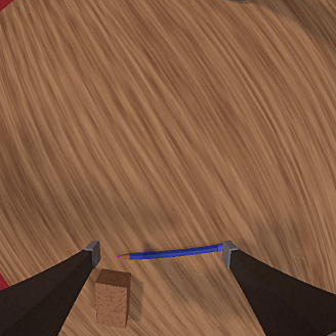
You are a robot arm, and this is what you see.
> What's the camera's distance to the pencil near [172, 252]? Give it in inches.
about 8.2 inches
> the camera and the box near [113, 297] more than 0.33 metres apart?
no
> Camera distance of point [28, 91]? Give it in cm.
about 20.0 centimetres
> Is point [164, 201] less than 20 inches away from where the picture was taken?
yes
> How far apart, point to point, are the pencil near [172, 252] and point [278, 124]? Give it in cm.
about 17.3 centimetres
